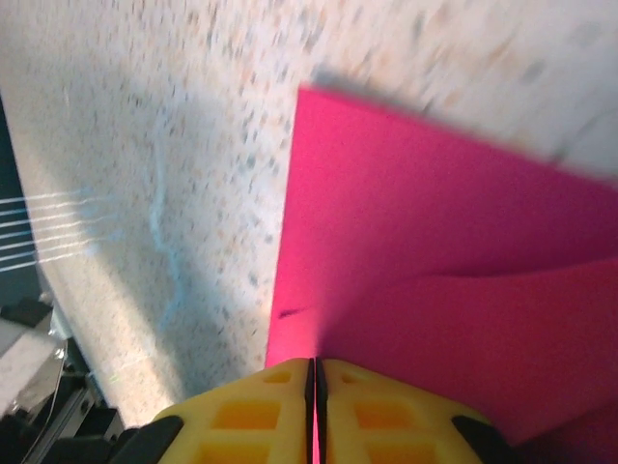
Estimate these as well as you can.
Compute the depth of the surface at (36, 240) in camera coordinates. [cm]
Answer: 54.5 centimetres
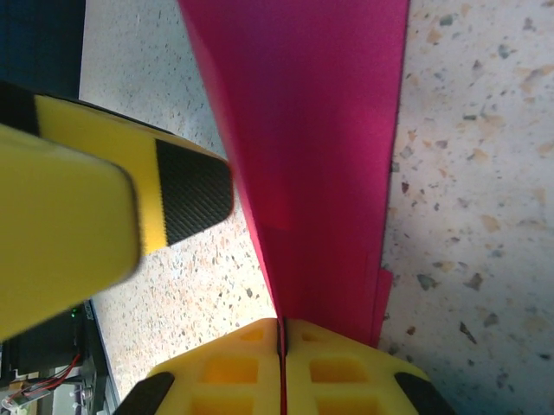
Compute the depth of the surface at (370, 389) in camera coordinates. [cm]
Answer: 5.6 centimetres
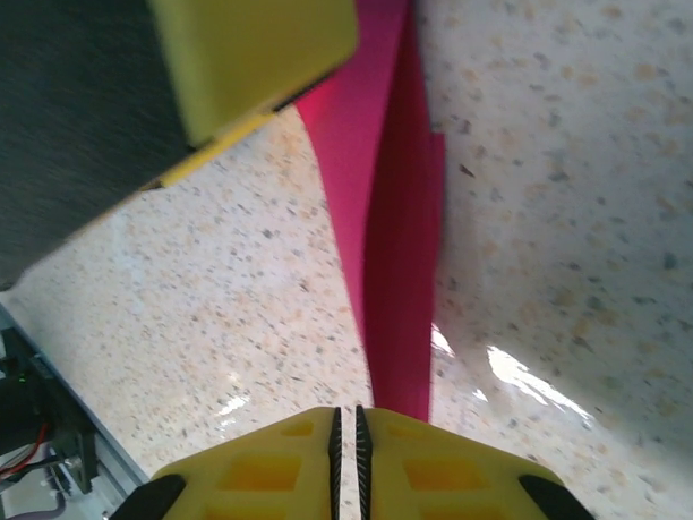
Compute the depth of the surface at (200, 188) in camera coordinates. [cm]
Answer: 18.1 centimetres
